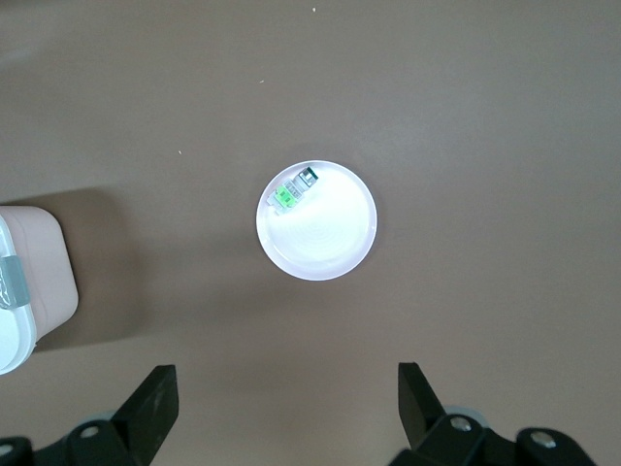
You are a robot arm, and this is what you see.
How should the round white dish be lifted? Grip it gently by the rim and keep it level so the small item on it doesn't slide off.
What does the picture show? A small clear and green object rests on a round white dish on a plain greyish-brown surface, with part of a pale lidded container at the left and black gripper fingers at the bottom.
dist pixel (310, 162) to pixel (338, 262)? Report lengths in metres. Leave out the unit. 0.160
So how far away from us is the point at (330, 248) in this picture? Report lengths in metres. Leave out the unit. 0.590
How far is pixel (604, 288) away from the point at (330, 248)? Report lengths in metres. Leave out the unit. 0.434
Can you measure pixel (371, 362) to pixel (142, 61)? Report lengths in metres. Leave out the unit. 0.597
